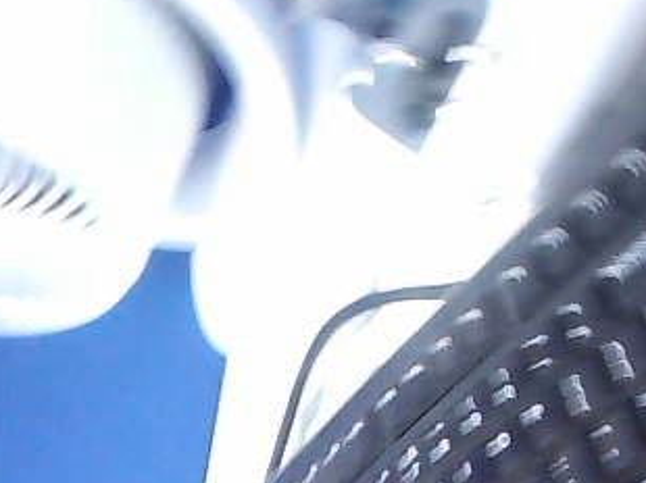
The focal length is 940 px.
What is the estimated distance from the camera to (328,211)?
505 millimetres

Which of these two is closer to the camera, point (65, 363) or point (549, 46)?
point (549, 46)

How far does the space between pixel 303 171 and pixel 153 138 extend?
109mm

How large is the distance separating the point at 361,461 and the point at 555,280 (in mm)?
126

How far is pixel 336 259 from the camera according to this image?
0.49m

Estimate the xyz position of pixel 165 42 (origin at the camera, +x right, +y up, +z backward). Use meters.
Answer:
(-0.076, 0.097, -0.460)

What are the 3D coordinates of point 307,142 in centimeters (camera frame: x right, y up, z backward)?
(-0.9, 5.6, -53.4)

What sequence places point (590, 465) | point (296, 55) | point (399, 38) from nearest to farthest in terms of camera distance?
point (590, 465)
point (399, 38)
point (296, 55)

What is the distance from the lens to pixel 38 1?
416 millimetres

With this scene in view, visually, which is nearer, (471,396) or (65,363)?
(471,396)

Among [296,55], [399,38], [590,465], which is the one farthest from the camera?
[296,55]

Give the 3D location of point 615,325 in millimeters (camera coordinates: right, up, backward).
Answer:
(85, -25, -274)

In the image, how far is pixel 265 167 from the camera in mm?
516

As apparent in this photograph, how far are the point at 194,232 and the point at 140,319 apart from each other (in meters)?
0.10

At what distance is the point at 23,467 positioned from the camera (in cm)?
60.4

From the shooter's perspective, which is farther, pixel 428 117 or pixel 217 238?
pixel 217 238

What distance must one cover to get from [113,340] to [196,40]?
9.39 inches

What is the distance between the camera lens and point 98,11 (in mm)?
431

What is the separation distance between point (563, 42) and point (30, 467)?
17.80 inches

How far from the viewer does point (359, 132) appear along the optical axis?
393 millimetres

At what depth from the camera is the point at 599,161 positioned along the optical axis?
0.958ft

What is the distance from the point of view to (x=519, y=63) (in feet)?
0.98

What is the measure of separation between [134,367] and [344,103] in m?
0.30
